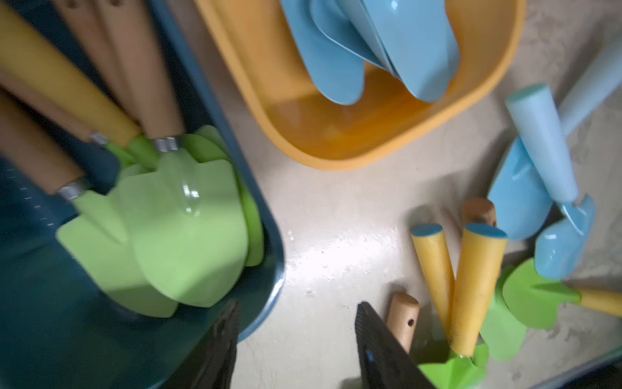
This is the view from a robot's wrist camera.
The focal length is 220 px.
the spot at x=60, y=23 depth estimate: 0.137 meters.
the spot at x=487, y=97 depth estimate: 0.194 meters.
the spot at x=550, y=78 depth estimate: 0.201 meters.
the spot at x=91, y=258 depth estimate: 0.157 meters.
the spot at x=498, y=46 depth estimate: 0.125 meters.
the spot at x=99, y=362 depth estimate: 0.137 meters.
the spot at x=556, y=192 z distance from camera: 0.200 meters.
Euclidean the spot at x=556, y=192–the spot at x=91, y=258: 0.392 meters.
